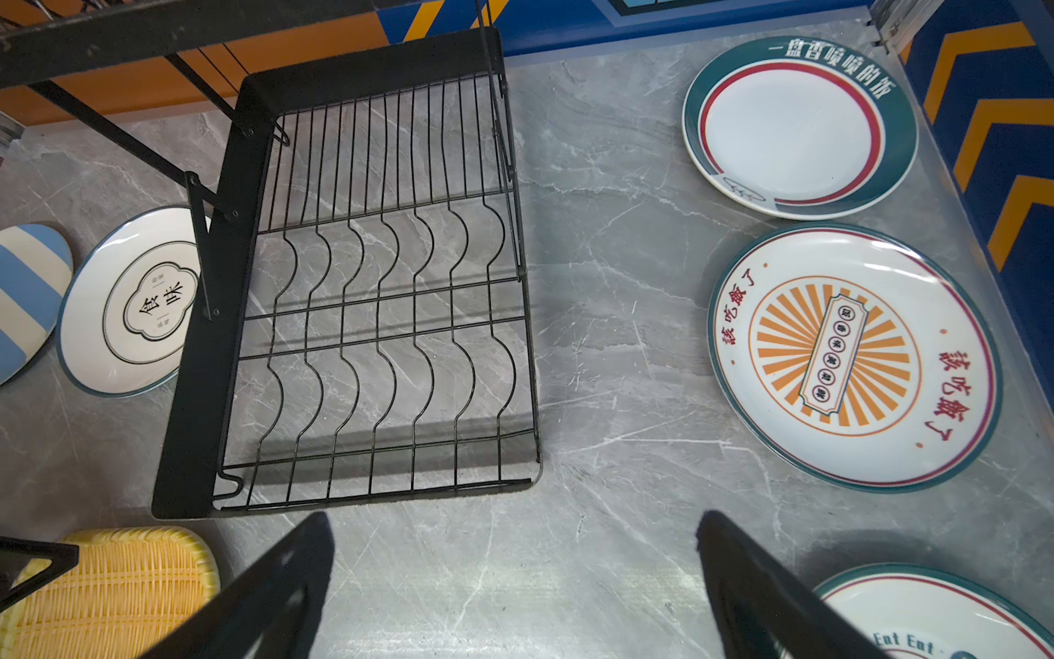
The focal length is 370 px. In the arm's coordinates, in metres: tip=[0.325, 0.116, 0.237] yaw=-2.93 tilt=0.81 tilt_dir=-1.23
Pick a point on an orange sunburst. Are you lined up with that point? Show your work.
Orange sunburst: pixel (853, 356)
Where the gripper would land if lowered vertically: (555, 482)
Offset right in the picture ≈ 0.248 m
Offset up in the picture ≈ 0.093 m
Picture right, in the arm's axes = (cos(yaw), sin(yaw)) = (cos(-2.93), sin(-2.93)) = (-0.978, -0.210)
Picture up, in the arm's axes = (-sin(yaw), cos(yaw)) = (0.210, -0.978)
Move = offset right × picture right + offset up × picture up = 0.248 × (-0.978, -0.210) + 0.093 × (0.210, -0.978) = (-0.223, -0.143) m
Goal = tip + move = (0.325, 0.116) + (-0.223, -0.143) = (0.102, -0.027) m
Distance to move = √((-0.223)² + (-0.143)²) = 0.265 m
Lined up (within 0.02 m)? 0.265 ≥ 0.02, so no
